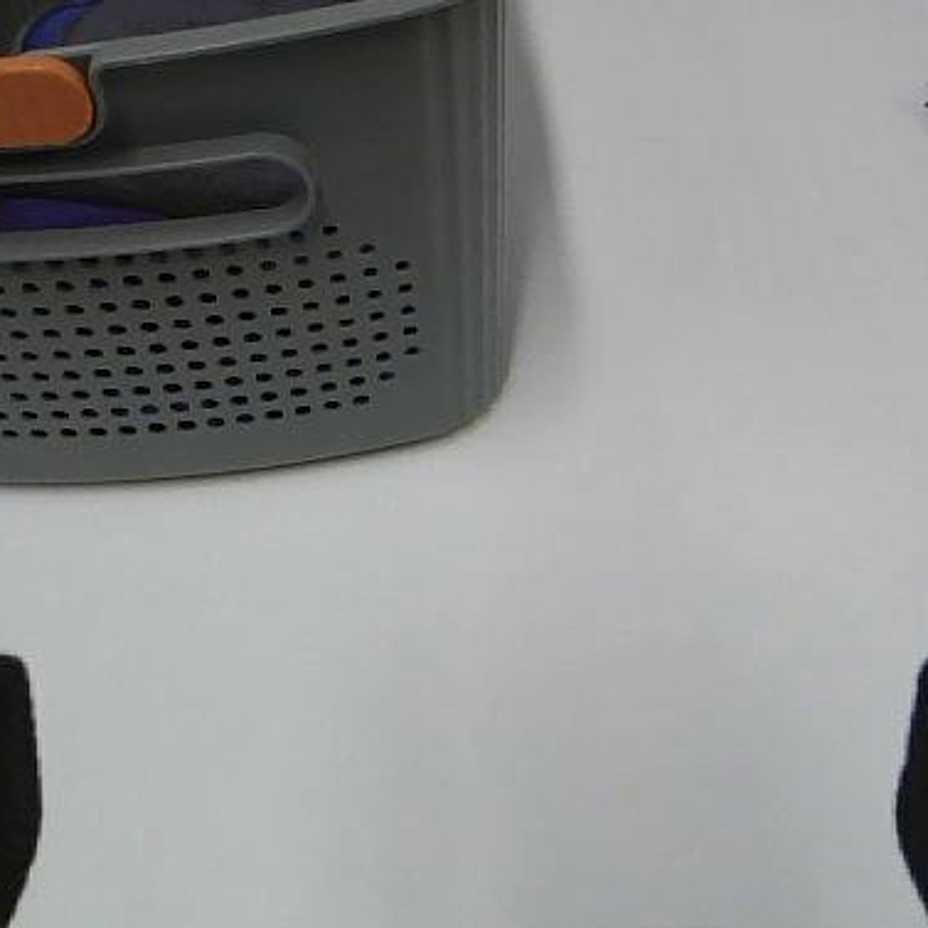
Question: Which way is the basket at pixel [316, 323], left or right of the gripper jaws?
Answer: left

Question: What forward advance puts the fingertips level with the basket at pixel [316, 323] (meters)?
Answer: 0.271 m

